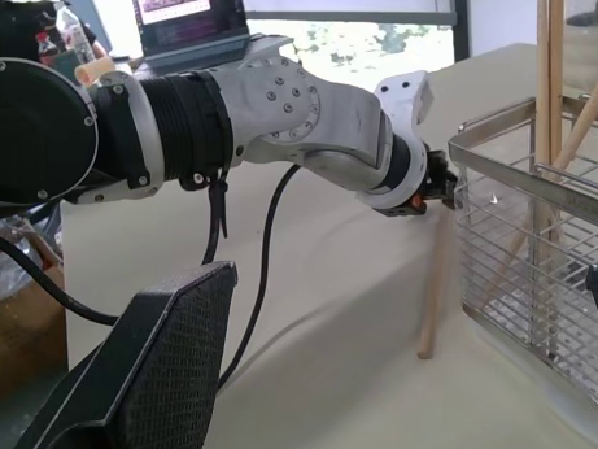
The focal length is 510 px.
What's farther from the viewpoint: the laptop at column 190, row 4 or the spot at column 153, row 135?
laptop at column 190, row 4
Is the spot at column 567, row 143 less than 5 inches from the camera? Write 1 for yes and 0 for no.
0
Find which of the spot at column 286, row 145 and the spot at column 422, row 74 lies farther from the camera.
spot at column 422, row 74
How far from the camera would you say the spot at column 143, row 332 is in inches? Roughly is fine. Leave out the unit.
3
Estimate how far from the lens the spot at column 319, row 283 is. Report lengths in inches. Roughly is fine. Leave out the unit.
17
